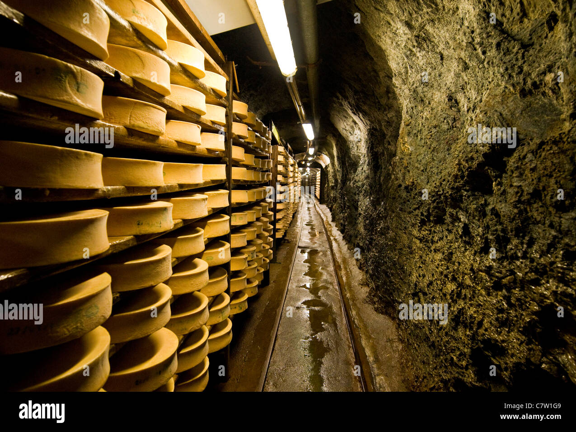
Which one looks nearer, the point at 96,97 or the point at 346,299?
the point at 96,97

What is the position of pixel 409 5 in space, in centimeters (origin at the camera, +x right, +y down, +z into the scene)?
(124, -216, 258)

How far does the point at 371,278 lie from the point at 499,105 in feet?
12.9

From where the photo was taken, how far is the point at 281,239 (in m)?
9.81

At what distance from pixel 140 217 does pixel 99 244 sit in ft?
1.14

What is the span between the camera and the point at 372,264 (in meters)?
5.11

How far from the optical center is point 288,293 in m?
5.57

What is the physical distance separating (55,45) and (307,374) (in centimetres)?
375

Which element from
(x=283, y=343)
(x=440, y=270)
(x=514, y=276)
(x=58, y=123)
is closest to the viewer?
(x=58, y=123)

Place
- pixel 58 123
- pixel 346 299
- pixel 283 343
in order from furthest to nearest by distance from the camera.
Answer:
1. pixel 346 299
2. pixel 283 343
3. pixel 58 123

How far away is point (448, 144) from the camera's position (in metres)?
2.53

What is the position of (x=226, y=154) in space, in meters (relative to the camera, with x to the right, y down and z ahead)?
(-0.72, -0.72, 2.96)

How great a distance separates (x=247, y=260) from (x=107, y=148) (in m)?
2.53

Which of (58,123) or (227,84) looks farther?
(227,84)

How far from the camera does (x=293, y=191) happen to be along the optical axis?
45.3ft

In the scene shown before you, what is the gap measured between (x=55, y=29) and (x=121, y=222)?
84cm

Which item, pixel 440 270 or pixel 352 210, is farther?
pixel 352 210

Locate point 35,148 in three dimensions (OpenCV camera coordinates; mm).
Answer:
(-845, -225, 855)

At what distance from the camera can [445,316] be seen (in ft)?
8.03

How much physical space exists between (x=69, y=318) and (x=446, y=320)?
112 inches

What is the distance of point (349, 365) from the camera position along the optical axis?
351cm

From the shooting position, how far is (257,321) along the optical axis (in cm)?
418

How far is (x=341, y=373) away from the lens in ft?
11.0
